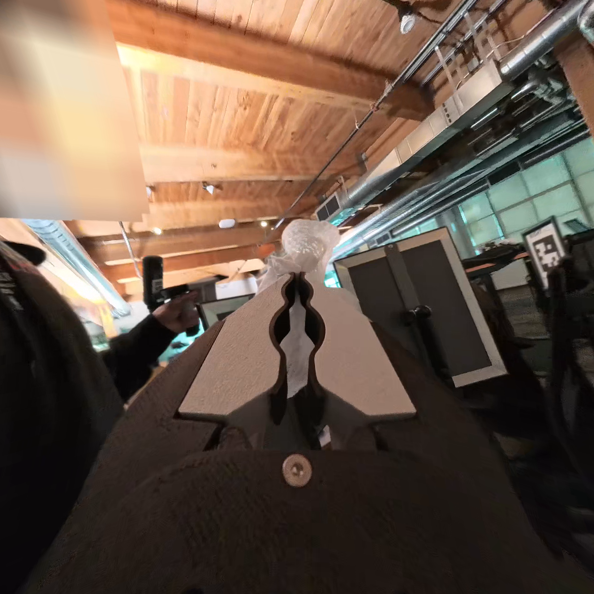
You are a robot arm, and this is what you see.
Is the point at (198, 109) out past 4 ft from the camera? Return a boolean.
True
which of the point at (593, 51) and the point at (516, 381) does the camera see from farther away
I'd go with the point at (593, 51).
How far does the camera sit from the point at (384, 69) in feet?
The depth is 9.1 ft.
